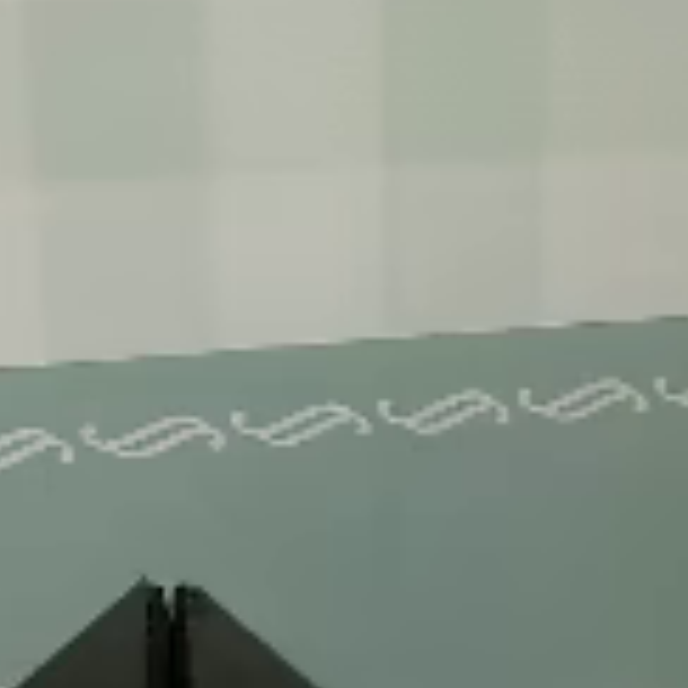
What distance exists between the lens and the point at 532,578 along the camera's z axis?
0.331 meters

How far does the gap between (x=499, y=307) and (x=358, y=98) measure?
0.058 metres

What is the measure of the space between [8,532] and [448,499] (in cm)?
10.3

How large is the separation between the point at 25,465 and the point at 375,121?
109mm

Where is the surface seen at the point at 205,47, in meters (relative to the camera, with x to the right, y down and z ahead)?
(-0.030, -0.064, 0.294)

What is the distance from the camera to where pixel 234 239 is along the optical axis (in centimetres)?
30.1

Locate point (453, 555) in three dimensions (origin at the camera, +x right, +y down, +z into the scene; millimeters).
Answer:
(26, 50, 325)

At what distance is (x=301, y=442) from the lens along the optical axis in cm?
31.1

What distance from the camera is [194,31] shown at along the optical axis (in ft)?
0.960

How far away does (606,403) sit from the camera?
0.330m

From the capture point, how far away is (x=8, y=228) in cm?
28.7

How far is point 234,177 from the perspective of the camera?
0.981ft

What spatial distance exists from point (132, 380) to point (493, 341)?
0.277ft

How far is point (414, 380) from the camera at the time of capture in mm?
317

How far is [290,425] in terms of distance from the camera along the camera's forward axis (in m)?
0.310

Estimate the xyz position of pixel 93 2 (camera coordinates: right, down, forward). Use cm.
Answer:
(-5.3, -7.2, 28.6)

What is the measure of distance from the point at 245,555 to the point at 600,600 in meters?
0.090

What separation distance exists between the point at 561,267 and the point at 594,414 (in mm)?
36
